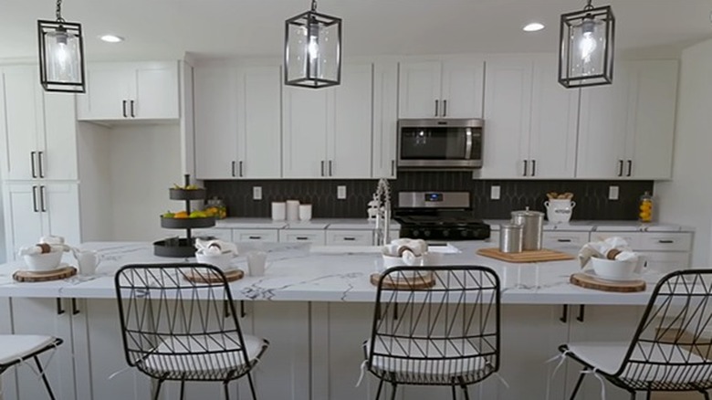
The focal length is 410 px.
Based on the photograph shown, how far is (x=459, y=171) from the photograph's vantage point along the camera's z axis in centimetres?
400

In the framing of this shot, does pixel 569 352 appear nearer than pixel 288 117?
Yes

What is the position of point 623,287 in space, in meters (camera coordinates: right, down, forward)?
(1.01, 0.33, 1.54)

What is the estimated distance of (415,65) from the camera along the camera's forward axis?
372cm

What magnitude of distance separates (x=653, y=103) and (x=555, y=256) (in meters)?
2.50

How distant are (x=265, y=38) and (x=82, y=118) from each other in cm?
187

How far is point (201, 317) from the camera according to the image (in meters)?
1.83

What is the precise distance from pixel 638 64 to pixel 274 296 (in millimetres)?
3821

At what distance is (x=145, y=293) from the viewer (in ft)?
4.99

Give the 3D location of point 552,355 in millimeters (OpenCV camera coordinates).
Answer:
(907, 717, 1881)

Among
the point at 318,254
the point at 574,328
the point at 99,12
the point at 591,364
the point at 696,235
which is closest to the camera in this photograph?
the point at 591,364

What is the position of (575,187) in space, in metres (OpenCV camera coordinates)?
(2.18, -0.12, 4.05)

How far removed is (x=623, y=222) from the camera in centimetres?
384

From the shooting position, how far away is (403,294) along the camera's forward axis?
1520mm

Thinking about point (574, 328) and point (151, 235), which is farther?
point (151, 235)

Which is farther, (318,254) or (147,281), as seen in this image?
(318,254)

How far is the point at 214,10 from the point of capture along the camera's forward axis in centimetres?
270

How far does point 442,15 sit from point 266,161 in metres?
2.02

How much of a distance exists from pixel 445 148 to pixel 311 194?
4.61 feet

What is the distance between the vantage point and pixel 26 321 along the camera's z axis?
75.2 inches

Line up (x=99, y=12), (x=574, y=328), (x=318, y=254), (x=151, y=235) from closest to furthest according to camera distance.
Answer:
(x=574, y=328) → (x=318, y=254) → (x=99, y=12) → (x=151, y=235)

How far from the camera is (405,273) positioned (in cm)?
161

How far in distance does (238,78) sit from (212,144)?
0.67 meters
